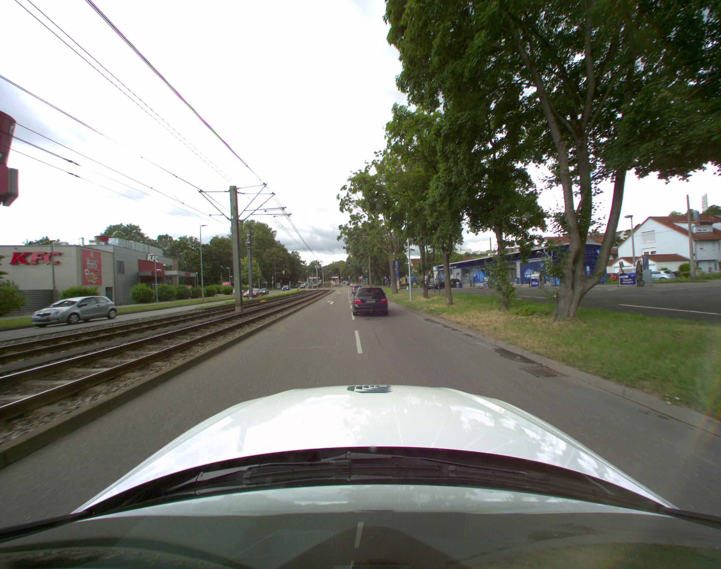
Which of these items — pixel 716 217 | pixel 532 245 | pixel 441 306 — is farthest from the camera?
pixel 716 217

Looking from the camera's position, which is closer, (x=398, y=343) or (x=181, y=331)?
(x=398, y=343)

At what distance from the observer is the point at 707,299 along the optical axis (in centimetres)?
978

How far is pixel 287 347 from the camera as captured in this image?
6714 millimetres

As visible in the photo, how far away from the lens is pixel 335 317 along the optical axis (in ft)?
41.9

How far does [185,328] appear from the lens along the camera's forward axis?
392 inches

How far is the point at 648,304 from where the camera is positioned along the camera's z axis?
9669mm

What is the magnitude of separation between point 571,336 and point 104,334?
46.8 feet

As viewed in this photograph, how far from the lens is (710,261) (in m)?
39.9

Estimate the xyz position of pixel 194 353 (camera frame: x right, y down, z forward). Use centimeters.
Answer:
(-371, 152, 586)

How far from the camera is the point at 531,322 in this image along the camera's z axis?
7.41m

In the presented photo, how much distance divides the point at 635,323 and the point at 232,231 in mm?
17332

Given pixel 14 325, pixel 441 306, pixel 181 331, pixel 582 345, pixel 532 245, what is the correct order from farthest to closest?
pixel 14 325
pixel 441 306
pixel 532 245
pixel 181 331
pixel 582 345

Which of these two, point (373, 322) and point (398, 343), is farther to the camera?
point (373, 322)

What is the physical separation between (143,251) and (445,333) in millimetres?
54832

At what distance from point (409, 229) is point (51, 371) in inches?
587

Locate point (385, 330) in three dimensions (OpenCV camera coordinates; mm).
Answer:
(665, 1567, 8971)

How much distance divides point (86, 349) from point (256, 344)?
12.8ft

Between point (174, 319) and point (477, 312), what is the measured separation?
48.2 ft

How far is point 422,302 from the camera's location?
57.0ft

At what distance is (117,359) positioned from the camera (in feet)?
19.2

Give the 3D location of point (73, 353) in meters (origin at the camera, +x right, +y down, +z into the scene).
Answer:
(-6.69, 1.60, 6.18)

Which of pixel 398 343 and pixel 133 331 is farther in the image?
pixel 133 331
